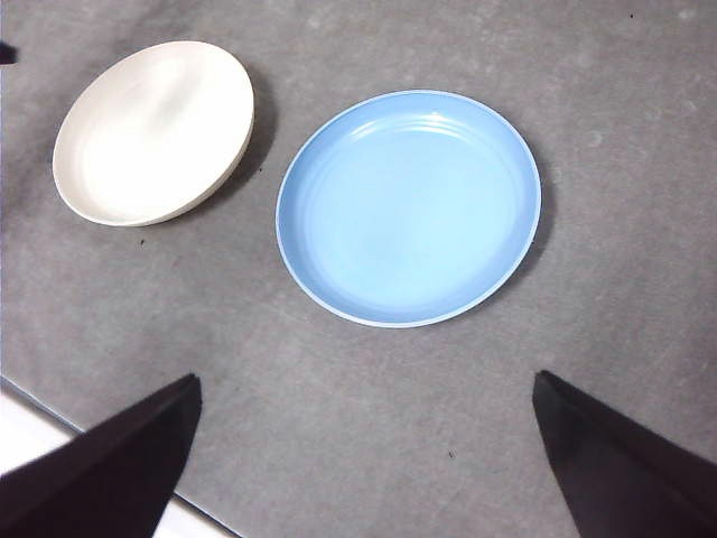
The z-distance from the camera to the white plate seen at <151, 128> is 50 cm.
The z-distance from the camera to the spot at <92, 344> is 42 cm.
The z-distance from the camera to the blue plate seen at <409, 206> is 40 cm.
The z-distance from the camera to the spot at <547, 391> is 11 cm.
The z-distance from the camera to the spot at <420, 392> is 35 cm.
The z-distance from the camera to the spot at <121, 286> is 44 cm.
